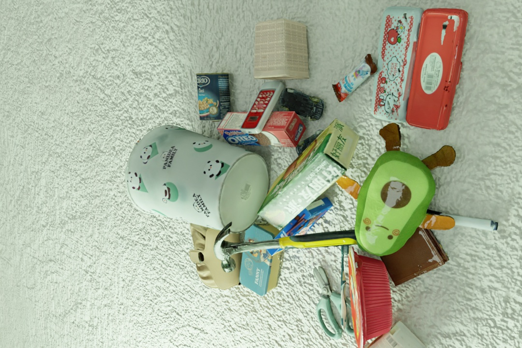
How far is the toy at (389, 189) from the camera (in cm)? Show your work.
Edge pixels: (392, 122), (392, 253)
Actual size ≈ 23.5 cm
Apparent size = 253 - 122 = 131 px
Focal length ≈ 440 px
Depth = focal length × actual size / apparent size = 440 × 23.5 / 131 = 78.9 cm
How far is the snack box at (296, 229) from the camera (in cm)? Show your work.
Edge pixels: (269, 252), (329, 199)
Actual size ≈ 17.3 cm
Apparent size = √((329 - 269)² + (252 - 199)²) = 80 px
Depth = focal length × actual size / apparent size = 440 × 17.3 / 80 = 95.2 cm
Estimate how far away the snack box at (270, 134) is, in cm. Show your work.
Edge pixels: (216, 129), (305, 129)
Actual size ≈ 19.5 cm
Apparent size = 305 - 216 = 89 px
Depth = focal length × actual size / apparent size = 440 × 19.5 / 89 = 96.4 cm
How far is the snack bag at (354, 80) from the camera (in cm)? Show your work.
Edge pixels: (335, 94), (373, 61)
Actual size ≈ 9.6 cm
Apparent size = √((373 - 335)² + (94 - 61)²) = 50 px
Depth = focal length × actual size / apparent size = 440 × 9.6 / 50 = 84.5 cm
